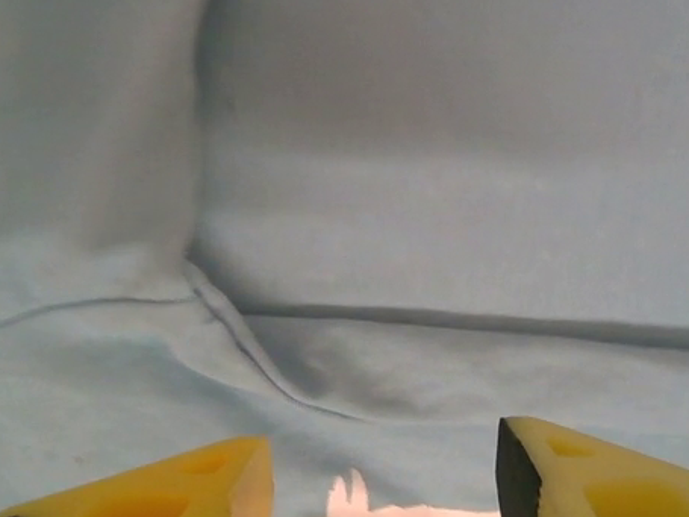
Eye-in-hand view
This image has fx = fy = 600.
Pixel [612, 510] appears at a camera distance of 7 cm.
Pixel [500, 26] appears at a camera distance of 13 cm.
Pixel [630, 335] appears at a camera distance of 17 cm.
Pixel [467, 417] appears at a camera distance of 17 cm.
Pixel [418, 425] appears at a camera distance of 17 cm.
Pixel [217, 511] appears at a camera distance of 7 cm.
